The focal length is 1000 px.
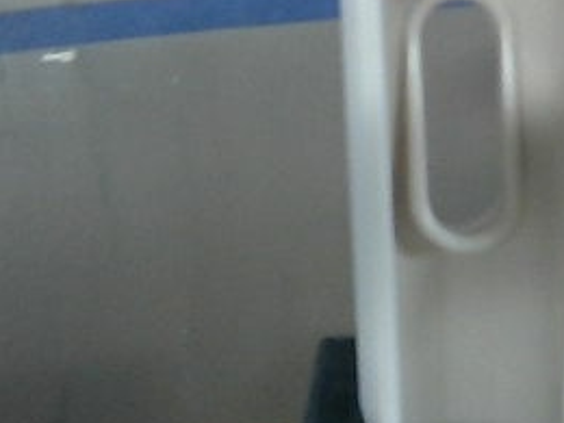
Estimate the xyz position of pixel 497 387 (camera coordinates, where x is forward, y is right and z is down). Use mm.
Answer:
(150, 33, 27)

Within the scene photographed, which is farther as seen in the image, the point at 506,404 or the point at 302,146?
the point at 302,146

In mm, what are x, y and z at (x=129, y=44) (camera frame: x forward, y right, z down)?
(255, -38, -42)

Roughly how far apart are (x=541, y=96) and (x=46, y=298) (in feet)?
0.530

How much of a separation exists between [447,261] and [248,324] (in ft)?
0.388

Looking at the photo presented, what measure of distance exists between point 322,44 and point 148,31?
4.4 centimetres

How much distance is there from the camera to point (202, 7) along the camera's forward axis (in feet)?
0.832

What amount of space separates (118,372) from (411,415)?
0.125 m

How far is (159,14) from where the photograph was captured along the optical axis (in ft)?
0.834

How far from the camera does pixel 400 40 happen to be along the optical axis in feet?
0.455

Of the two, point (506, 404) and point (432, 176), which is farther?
point (432, 176)

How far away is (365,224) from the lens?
0.427 ft

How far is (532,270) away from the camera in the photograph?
5.74 inches

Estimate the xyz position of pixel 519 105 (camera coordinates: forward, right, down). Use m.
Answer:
(0.143, 0.034, -0.015)

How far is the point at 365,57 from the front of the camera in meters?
0.124

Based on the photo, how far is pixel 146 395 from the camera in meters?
0.264

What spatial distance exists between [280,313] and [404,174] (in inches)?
4.72

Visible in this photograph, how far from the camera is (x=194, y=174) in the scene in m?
0.258

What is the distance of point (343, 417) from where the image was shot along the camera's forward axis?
132 mm

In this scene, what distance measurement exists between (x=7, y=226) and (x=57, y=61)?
0.043 metres
